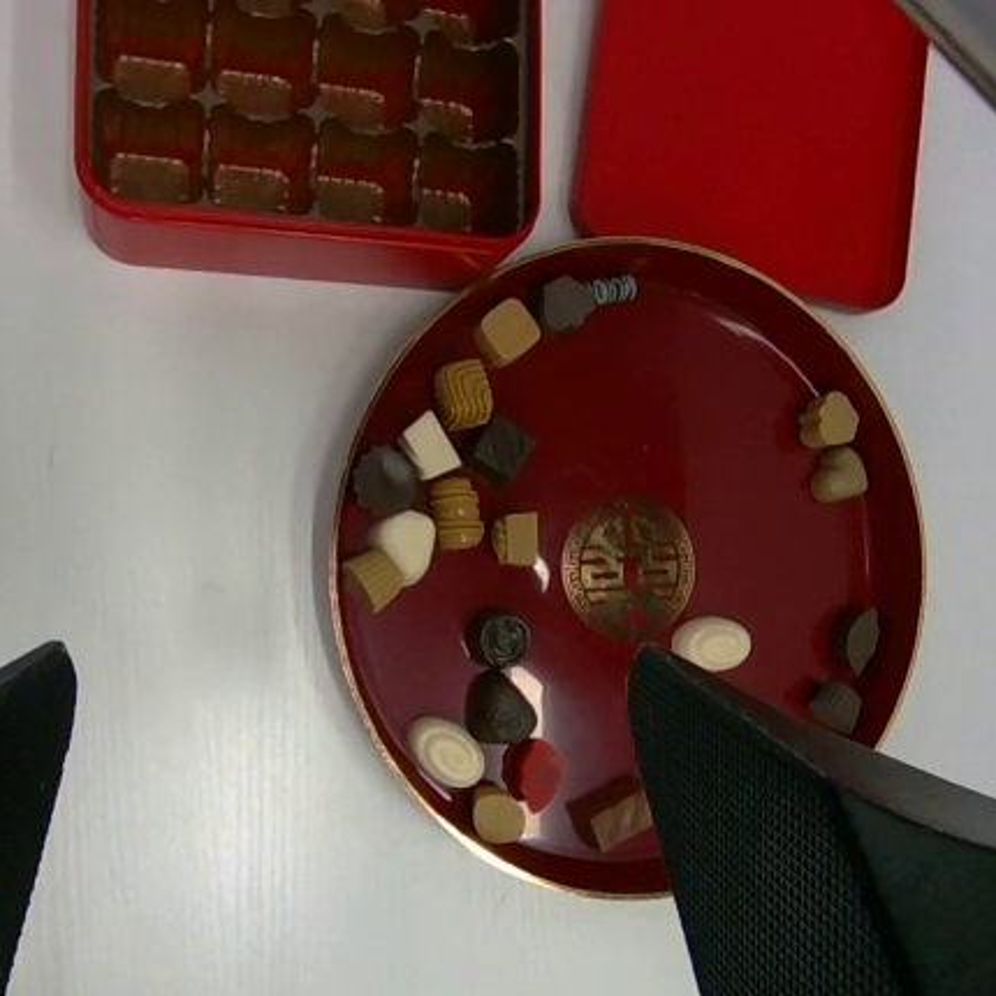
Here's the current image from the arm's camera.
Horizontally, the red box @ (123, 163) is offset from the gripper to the left.
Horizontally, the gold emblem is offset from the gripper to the right.
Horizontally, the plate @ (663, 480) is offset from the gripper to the right.
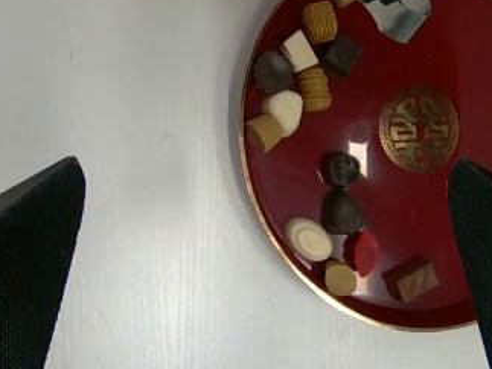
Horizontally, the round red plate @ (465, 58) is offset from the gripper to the right.
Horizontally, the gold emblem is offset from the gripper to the right.
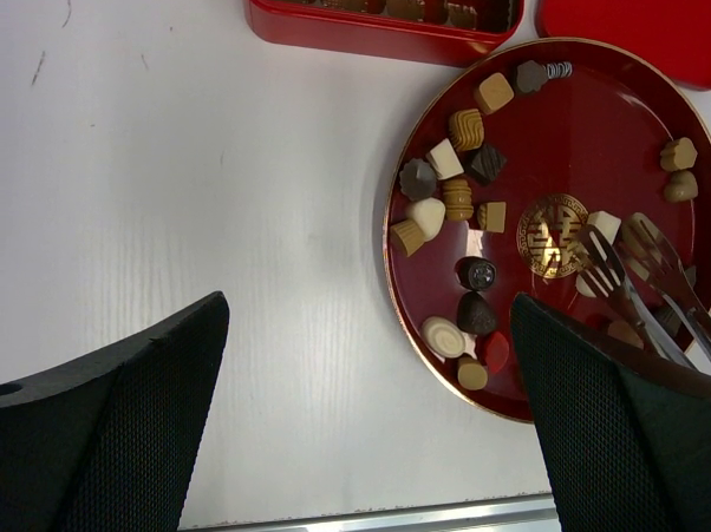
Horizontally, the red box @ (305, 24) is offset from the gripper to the left.
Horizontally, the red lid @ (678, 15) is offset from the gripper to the right.
